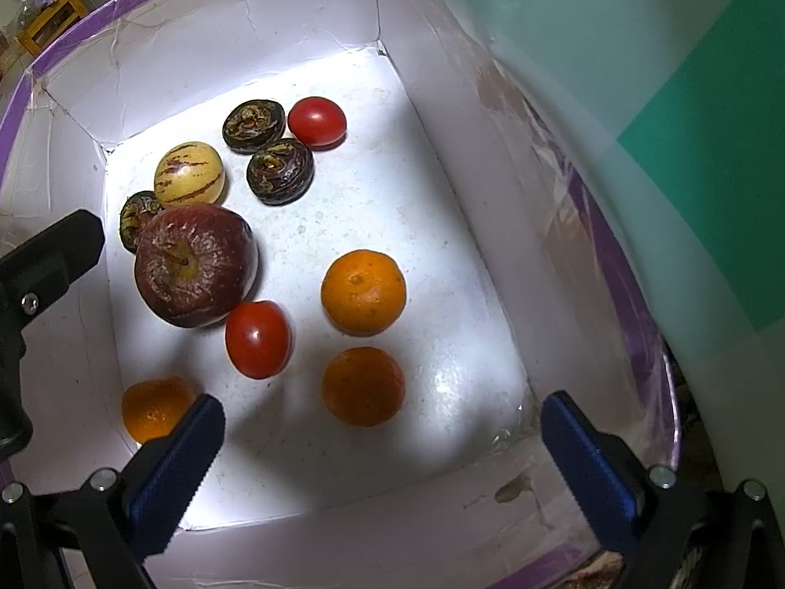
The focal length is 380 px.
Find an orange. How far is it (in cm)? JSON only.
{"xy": [362, 294], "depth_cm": 18.2}
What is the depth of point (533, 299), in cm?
16.2
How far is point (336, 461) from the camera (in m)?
0.19
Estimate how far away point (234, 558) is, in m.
0.15
